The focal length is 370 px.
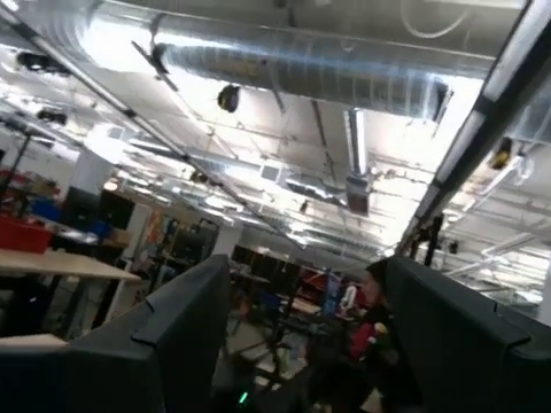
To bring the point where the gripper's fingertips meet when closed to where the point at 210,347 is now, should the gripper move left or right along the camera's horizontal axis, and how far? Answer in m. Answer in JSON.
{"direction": "left", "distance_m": 0.026}

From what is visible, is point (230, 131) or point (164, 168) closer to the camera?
point (230, 131)

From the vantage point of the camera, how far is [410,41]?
7.949 ft

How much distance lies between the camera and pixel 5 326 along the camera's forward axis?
3012 mm

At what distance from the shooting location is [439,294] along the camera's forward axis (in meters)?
0.080

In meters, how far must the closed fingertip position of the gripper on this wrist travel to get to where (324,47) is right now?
2.575

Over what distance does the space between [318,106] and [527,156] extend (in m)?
1.995

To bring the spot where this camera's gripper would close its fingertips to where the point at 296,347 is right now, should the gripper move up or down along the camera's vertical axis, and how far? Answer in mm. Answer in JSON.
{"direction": "down", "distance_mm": 1005}

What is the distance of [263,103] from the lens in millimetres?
4086

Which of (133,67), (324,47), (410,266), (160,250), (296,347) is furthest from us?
(160,250)

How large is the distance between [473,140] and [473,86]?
16.80 inches

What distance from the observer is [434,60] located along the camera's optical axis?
2.247m

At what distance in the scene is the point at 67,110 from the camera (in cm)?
528.9

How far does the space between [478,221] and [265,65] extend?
376.8 centimetres

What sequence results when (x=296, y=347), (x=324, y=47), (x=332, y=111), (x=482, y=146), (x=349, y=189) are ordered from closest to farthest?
(x=482, y=146), (x=324, y=47), (x=296, y=347), (x=332, y=111), (x=349, y=189)

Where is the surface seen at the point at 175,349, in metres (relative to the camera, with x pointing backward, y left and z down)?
(-0.061, 0.017, 0.024)

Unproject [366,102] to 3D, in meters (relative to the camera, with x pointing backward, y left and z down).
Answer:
(-2.567, -0.630, -0.718)

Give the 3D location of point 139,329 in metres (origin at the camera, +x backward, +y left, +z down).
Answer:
(-0.062, 0.023, 0.021)

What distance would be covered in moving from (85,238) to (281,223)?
2.927 meters

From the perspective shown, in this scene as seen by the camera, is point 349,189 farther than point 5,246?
Yes

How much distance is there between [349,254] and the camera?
223.32 inches

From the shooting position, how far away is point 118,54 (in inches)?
124.01

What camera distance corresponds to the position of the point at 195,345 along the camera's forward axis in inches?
2.88

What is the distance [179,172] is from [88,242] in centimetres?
234.7

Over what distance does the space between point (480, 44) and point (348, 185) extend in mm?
2676

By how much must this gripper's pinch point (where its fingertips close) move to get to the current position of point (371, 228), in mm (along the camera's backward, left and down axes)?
(-5593, -1460, 324)

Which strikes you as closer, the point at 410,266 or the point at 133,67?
the point at 410,266
